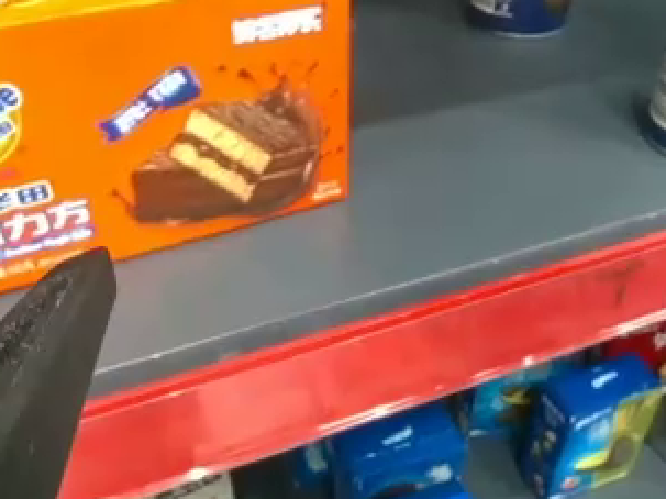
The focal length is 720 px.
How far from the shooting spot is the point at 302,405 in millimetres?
276

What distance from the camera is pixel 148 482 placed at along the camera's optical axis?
25.6 cm

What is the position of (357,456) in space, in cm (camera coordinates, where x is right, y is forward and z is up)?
(2.0, 54.3, -16.0)

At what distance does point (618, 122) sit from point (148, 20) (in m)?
0.26

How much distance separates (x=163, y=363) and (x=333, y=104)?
124mm

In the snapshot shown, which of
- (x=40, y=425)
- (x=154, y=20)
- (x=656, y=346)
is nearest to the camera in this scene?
(x=40, y=425)

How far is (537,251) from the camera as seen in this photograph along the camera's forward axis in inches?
12.14

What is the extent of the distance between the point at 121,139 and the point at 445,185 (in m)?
0.15

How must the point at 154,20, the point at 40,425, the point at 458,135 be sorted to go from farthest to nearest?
1. the point at 458,135
2. the point at 154,20
3. the point at 40,425

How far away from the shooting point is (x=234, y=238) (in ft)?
1.01

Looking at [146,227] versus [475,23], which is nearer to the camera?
[146,227]

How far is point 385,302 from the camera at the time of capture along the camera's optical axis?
285 millimetres

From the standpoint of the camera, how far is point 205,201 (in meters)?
0.30

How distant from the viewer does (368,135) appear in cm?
37.9

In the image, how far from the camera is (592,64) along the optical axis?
1.480ft

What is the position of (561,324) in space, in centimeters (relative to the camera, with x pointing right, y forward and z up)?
(10.3, 32.0, -3.4)

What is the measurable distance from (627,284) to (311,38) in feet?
0.59

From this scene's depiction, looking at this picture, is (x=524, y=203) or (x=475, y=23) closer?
(x=524, y=203)

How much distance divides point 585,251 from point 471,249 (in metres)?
0.06

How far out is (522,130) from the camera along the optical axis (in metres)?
0.39

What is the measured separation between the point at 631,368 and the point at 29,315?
600 millimetres

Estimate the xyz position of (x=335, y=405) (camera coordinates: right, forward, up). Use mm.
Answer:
(1, 282, -62)

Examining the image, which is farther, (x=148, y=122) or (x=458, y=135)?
(x=458, y=135)
